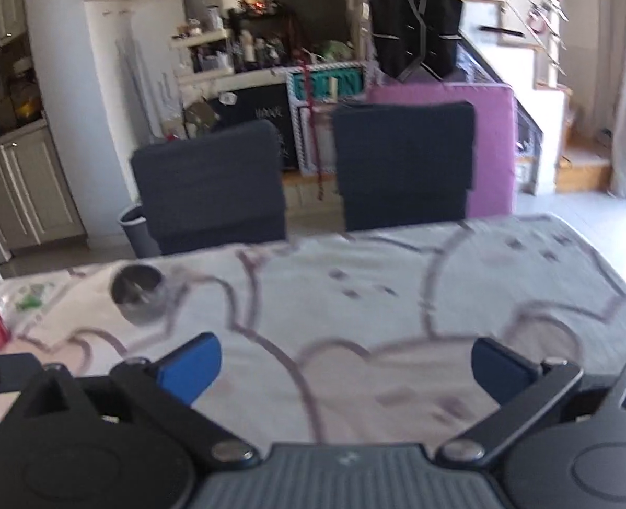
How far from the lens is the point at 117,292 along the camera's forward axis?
52.1 cm

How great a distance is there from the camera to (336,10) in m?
1.99

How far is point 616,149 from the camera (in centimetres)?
195.9

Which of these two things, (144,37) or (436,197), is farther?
(144,37)

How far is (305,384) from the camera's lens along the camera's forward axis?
15.64 inches

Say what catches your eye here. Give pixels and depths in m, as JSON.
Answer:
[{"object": "pink panel", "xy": [491, 146], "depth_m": 1.724}, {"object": "table", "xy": [400, 292], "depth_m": 0.495}]

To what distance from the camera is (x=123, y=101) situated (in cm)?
201.6

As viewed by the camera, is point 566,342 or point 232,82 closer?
point 566,342

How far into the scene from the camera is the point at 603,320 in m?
0.38

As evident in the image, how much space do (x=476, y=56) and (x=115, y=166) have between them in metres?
2.07

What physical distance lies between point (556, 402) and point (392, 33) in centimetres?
189.6

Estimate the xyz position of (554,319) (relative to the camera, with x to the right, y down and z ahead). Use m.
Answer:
(0.293, 0.082, 0.405)

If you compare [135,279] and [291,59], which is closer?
[135,279]

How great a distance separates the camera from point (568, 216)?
1.91m

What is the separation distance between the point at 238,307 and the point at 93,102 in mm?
1922

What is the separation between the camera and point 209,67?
185.6 cm

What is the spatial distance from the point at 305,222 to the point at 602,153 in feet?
6.96

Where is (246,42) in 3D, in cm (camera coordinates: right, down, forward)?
(-36.6, -109.5, 178.5)
